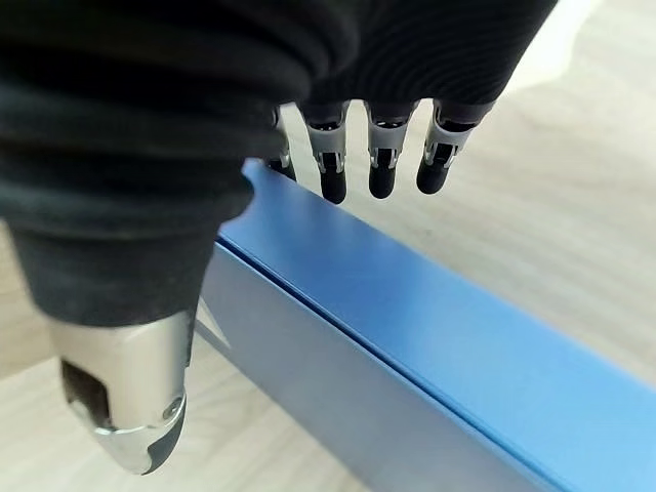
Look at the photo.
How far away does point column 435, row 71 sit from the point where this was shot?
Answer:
about 0.079 m
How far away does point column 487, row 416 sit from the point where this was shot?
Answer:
about 0.074 m
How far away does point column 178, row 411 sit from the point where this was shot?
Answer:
about 0.089 m
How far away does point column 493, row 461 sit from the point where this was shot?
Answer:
about 0.082 m
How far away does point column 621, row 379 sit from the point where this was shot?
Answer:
about 0.083 m
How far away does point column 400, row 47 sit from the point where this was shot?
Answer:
about 0.069 m
